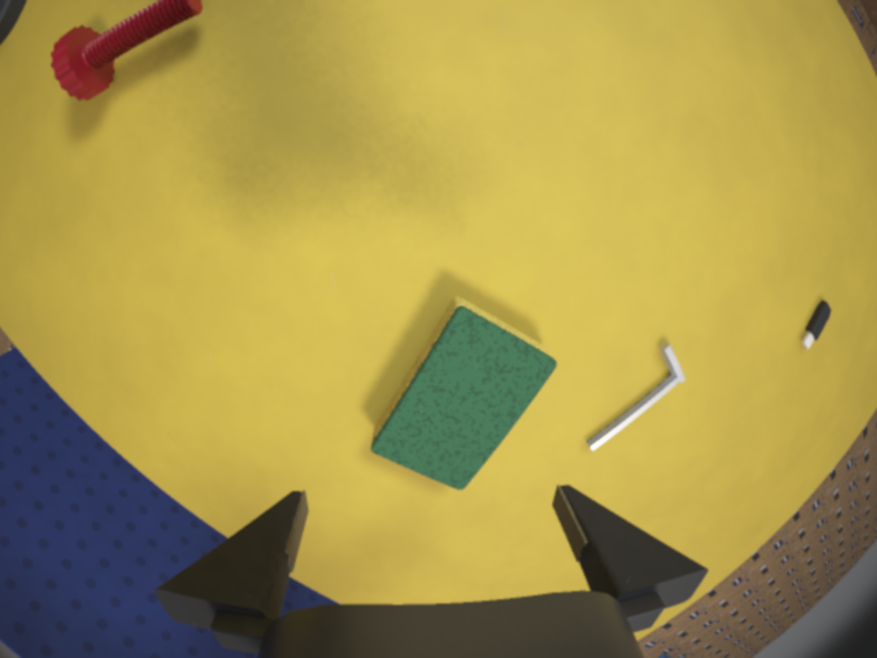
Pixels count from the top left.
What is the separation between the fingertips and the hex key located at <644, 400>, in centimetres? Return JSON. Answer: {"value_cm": 19.2}
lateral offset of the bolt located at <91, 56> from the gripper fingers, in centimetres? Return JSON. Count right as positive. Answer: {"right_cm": -18.5}
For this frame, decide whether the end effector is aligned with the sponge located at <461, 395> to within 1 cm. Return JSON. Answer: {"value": false}
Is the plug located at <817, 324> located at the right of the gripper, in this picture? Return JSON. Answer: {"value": true}
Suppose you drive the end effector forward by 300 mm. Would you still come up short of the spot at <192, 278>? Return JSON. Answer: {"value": false}
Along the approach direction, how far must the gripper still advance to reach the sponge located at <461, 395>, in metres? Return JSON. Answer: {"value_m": 0.098}
